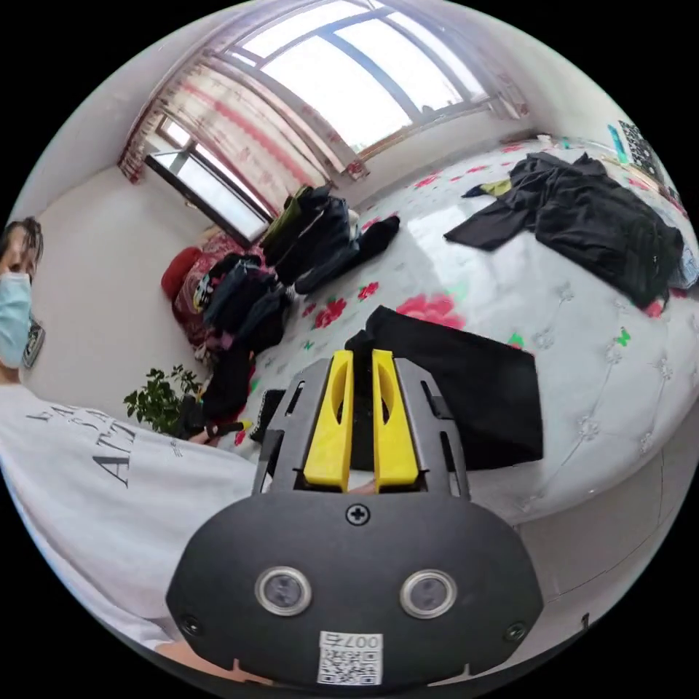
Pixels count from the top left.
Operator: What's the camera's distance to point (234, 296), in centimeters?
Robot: 93.7
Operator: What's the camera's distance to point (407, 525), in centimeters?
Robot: 4.1
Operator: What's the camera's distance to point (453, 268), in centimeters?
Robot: 49.1
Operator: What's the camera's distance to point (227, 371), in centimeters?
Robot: 88.5
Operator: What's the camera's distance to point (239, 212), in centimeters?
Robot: 172.6
